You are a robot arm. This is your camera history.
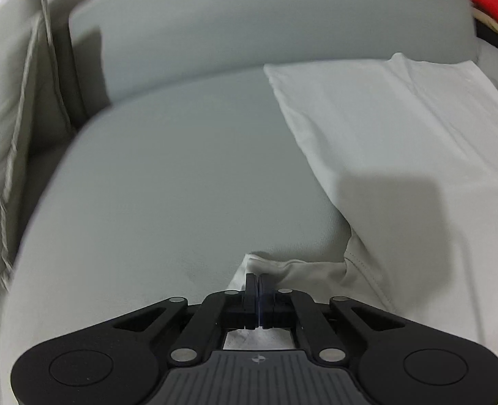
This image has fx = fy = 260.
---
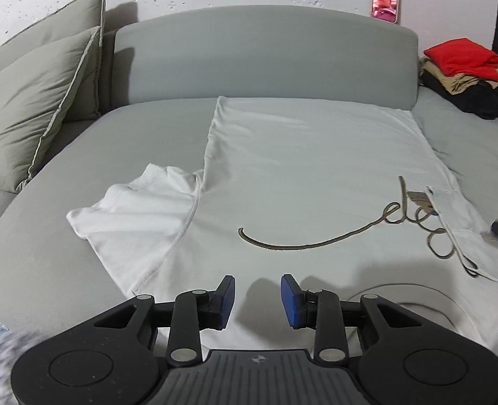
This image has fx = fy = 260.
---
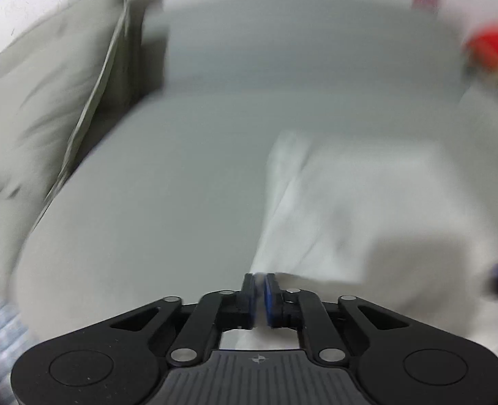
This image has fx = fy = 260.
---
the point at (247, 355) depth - 60 millimeters
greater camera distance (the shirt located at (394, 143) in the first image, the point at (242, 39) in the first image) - the point at (242, 39) in the first image
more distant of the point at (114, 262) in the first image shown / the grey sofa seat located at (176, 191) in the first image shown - the grey sofa seat located at (176, 191) in the first image shown
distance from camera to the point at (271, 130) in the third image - 374 millimeters
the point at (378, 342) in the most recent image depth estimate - 59 millimeters
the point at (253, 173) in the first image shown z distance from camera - 205 millimeters
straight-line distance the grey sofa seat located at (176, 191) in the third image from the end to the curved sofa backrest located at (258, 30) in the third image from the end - 311 millimeters
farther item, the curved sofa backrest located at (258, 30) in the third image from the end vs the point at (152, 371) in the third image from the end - the curved sofa backrest located at (258, 30) in the third image from the end
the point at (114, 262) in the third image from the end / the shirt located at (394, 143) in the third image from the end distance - 259 millimeters
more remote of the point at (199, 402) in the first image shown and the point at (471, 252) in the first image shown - the point at (471, 252) in the first image shown
